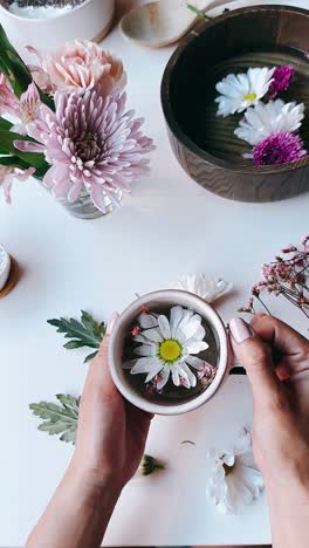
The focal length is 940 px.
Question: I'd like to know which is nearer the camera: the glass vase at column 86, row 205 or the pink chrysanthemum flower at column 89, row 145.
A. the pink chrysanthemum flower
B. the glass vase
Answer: A.

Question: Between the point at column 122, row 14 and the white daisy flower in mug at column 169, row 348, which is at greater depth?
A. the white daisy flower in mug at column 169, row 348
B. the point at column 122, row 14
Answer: B.

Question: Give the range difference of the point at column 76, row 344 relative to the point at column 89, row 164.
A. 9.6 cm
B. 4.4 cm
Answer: A.

